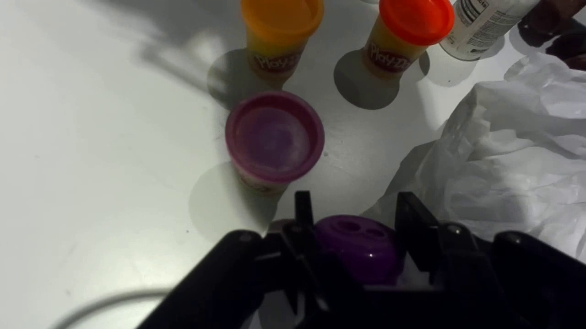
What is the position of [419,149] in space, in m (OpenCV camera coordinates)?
(0.090, -0.012, 0.242)

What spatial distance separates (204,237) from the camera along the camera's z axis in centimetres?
19.8

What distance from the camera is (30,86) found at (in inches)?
8.43

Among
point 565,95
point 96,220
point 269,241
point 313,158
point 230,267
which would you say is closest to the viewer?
point 230,267

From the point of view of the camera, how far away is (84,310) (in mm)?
177

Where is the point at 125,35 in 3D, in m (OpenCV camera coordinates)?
(-0.119, -0.093, 0.237)

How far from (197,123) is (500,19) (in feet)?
0.754

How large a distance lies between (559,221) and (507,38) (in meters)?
0.170

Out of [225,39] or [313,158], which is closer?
[313,158]

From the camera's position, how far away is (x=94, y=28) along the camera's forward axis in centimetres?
23.6

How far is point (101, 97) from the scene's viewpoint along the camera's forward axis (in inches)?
8.63

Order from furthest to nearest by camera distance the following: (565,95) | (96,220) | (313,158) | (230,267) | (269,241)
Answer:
(565,95)
(96,220)
(313,158)
(269,241)
(230,267)

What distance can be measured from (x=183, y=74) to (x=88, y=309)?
15.4 cm

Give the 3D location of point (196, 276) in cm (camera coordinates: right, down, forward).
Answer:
(-2.9, 3.2, 9.8)

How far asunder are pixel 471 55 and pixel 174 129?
0.789 feet

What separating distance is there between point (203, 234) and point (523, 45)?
31.9 cm

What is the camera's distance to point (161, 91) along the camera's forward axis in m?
0.227

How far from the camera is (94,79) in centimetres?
22.3

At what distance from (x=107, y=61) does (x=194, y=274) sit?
0.192m

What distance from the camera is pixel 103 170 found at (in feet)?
0.667

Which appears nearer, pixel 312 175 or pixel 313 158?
pixel 313 158

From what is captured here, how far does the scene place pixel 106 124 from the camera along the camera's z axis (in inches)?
8.41

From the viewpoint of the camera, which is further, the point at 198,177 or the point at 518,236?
the point at 198,177
